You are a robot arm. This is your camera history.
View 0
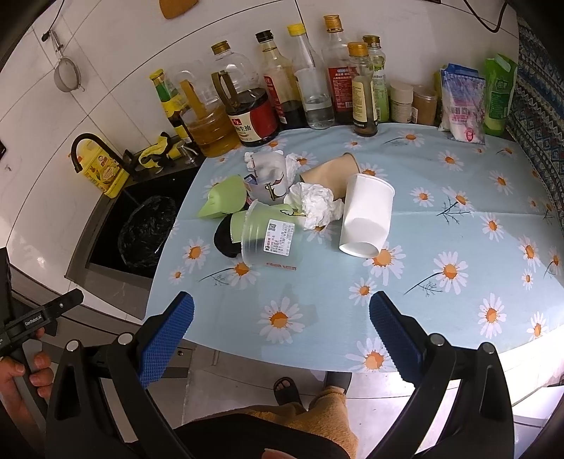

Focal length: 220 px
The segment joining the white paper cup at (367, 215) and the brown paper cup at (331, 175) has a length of 90 millimeters.
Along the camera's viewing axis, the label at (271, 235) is 248 millimeters out.
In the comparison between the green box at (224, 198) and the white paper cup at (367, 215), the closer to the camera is the white paper cup.
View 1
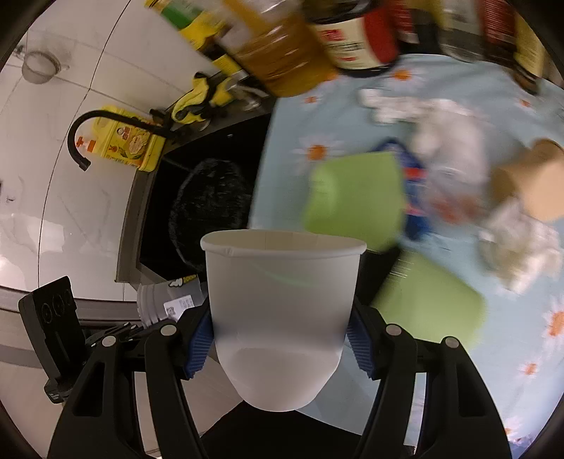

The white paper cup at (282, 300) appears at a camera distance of 75 millimeters.
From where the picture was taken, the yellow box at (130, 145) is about 448 millimeters away.
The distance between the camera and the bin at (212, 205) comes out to 559 millimeters.
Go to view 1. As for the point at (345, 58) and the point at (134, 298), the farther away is the point at (134, 298).
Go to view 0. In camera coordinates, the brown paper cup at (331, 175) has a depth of 303 millimeters.
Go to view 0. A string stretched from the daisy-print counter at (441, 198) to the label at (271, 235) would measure 283 millimeters.
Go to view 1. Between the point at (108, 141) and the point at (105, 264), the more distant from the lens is the point at (105, 264).
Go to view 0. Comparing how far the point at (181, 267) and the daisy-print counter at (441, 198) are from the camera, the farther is the point at (181, 267).
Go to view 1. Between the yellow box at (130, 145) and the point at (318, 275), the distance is 613 millimeters.
